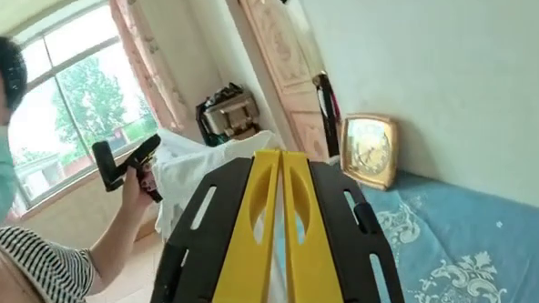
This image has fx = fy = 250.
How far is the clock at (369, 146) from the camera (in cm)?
143.6
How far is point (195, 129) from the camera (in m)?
3.484
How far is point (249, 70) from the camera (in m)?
2.611
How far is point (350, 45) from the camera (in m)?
1.286
